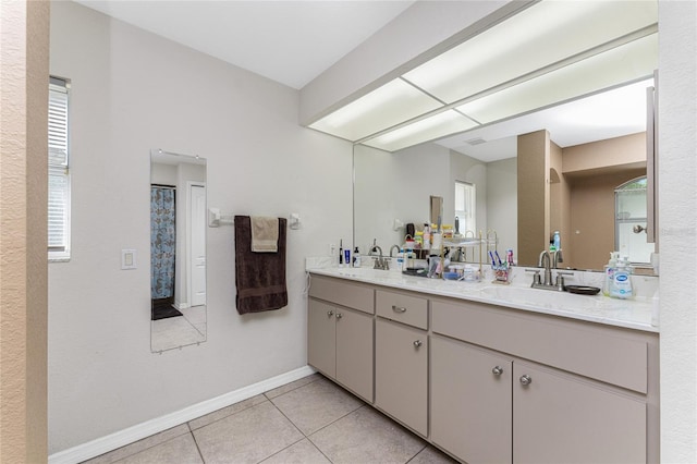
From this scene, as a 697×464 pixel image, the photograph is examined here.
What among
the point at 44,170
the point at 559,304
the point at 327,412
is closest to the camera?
the point at 44,170

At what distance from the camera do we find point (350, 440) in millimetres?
1620

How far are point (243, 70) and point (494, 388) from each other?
102 inches

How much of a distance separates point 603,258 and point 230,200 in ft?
7.64

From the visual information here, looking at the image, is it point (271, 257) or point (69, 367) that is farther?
point (271, 257)

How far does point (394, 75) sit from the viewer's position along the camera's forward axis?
172 cm

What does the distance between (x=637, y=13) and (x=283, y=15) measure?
1748 millimetres

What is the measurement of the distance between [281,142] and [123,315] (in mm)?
1625

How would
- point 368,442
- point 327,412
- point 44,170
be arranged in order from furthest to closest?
point 327,412 → point 368,442 → point 44,170

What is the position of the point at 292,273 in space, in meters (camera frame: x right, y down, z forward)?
(-0.48, 0.36, 2.36)

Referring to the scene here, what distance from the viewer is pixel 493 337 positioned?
1236 millimetres

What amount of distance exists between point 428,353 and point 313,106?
6.59 feet

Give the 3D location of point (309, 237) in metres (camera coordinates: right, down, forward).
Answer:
(-0.35, 0.05, 2.47)

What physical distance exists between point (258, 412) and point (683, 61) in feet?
8.16

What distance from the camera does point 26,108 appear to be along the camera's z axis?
531mm

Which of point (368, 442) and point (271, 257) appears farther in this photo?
point (271, 257)

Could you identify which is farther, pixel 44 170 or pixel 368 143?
pixel 368 143

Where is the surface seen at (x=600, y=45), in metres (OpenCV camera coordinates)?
(1.26, -0.93, 1.37)

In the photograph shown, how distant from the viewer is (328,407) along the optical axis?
1.94 meters

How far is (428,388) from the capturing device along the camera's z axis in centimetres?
148

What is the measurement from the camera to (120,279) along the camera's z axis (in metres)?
1.62

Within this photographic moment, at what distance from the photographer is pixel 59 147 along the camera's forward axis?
147 cm

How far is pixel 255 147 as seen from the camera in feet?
7.11
